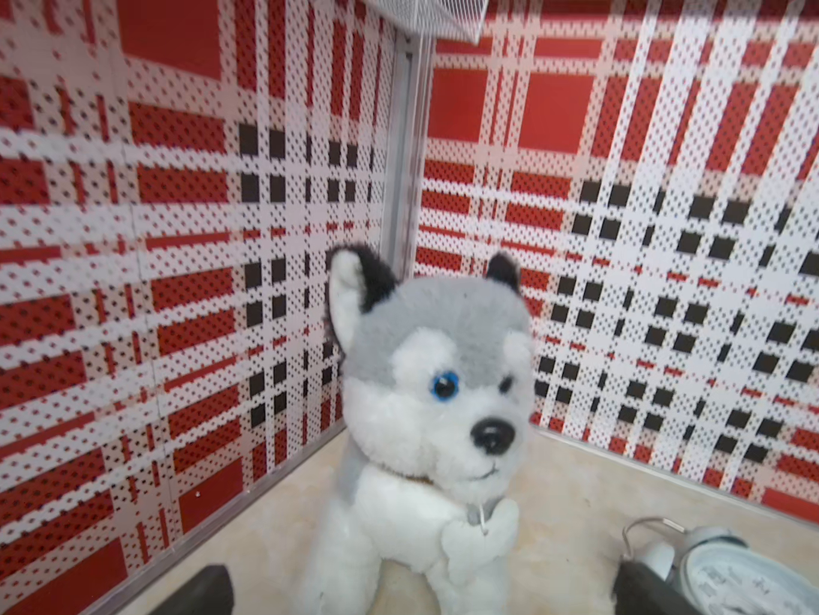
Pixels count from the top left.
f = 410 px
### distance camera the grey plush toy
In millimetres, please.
About 189 millimetres

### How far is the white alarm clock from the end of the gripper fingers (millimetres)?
About 307 millimetres

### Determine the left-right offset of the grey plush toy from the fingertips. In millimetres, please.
6 millimetres to the right

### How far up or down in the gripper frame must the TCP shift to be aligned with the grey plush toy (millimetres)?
9 millimetres up

